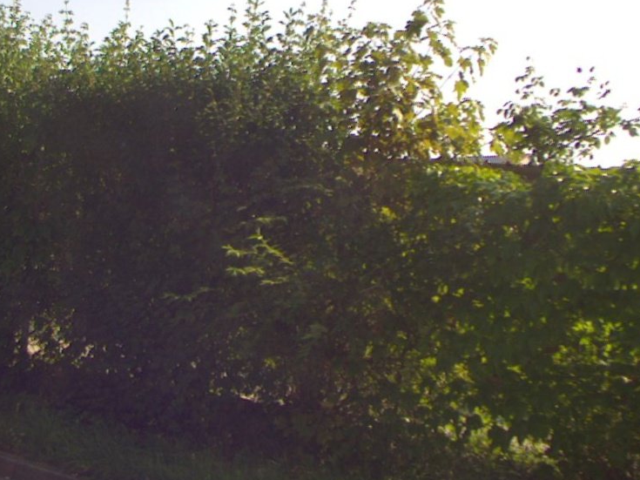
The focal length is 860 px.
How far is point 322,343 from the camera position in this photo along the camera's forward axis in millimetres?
5585

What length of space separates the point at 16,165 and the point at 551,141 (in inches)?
167

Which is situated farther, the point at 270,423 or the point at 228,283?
the point at 270,423

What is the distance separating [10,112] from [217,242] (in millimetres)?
2333

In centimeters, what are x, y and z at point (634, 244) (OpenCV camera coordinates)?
(173, 3, 518)

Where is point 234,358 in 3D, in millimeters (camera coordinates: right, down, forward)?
(-601, 790, 5936)

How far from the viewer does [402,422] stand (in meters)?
5.92

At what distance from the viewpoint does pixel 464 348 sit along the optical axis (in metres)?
5.45

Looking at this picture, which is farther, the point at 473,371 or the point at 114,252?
the point at 114,252

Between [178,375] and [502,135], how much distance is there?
9.32ft

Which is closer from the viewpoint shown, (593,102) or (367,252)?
(593,102)

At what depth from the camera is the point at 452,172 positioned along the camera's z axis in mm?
5991

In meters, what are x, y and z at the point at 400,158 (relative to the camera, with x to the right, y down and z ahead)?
(0.52, -0.53, 5.98)

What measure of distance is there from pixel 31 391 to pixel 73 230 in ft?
4.92

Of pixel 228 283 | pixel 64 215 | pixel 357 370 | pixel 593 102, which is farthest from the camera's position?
pixel 64 215

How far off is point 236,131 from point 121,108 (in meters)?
0.89

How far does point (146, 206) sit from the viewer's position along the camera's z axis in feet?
21.1

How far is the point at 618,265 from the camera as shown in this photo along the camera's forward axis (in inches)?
205

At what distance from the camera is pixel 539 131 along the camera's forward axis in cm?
537

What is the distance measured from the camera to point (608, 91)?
523 centimetres

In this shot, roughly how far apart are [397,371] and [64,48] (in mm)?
4007

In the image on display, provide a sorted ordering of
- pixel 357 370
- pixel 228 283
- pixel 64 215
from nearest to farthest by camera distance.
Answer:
1. pixel 357 370
2. pixel 228 283
3. pixel 64 215

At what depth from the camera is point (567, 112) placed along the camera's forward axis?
507 centimetres
